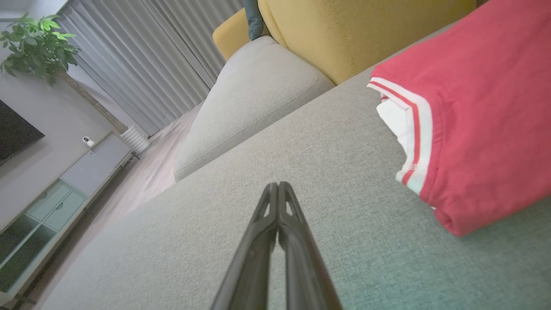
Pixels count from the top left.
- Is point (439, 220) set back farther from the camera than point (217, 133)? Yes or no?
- no
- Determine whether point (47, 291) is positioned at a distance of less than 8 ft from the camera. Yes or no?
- yes
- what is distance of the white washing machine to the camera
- This photo doesn't show any white washing machine.
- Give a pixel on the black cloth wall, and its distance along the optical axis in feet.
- I'd need a view that shows the black cloth wall, and this one doesn't.
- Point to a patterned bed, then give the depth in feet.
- I don't see the patterned bed anywhere in the frame.
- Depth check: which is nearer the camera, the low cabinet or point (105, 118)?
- the low cabinet
